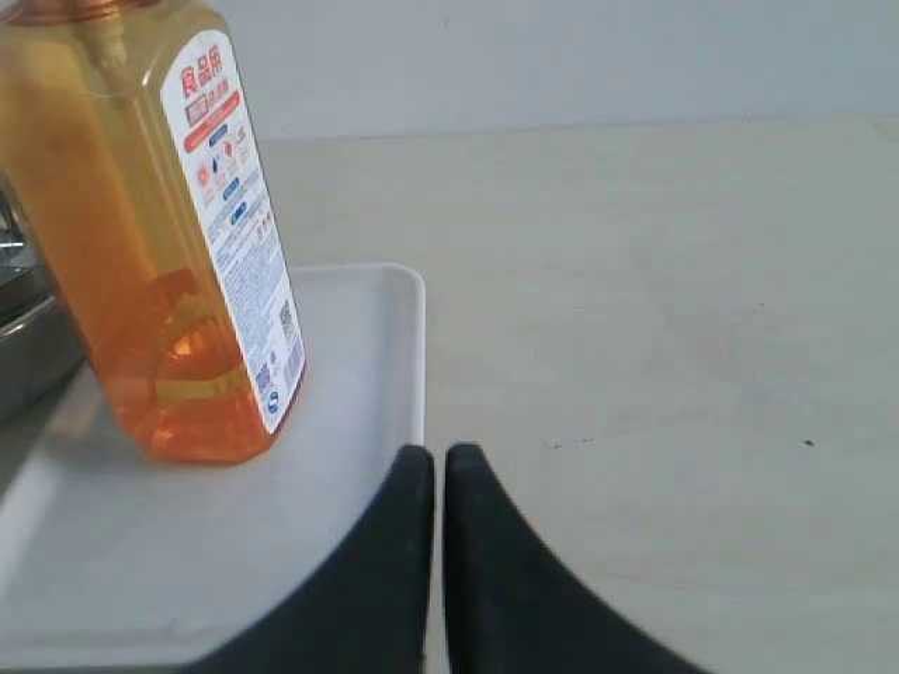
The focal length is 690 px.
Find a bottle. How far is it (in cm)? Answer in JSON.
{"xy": [132, 169], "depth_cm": 25.6}
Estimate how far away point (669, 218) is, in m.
0.536
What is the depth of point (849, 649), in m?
0.264
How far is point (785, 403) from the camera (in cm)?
36.9
